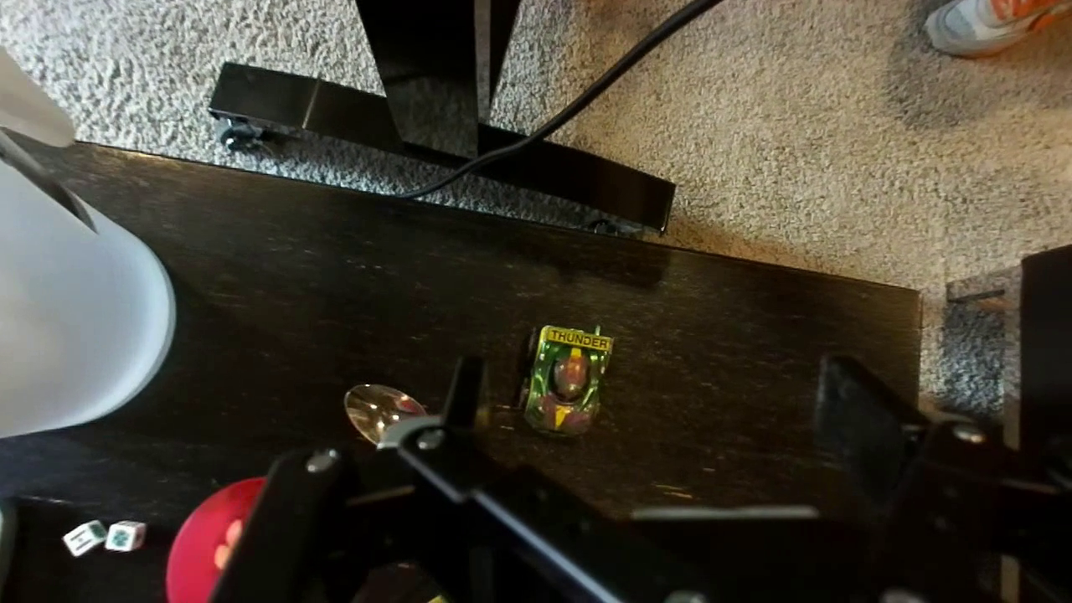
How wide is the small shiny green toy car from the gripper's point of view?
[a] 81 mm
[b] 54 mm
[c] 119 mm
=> [b] 54 mm
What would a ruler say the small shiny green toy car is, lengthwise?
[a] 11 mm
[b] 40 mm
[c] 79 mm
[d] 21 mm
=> [c] 79 mm
